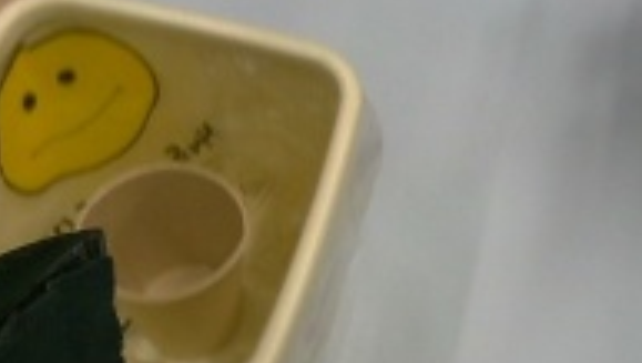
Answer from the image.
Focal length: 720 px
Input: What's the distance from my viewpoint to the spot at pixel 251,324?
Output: ~38.9 cm.
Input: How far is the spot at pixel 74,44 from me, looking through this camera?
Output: ~34.0 cm.
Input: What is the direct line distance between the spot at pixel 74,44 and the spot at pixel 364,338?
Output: ~20.4 cm.
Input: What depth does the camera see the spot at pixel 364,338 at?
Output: ~39.1 cm.
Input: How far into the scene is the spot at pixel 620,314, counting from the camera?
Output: ~38.6 cm.
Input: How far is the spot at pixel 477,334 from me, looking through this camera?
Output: ~38.7 cm.
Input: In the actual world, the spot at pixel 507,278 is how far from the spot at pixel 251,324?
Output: ~14.6 cm.
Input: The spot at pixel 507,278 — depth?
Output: ~40.2 cm.
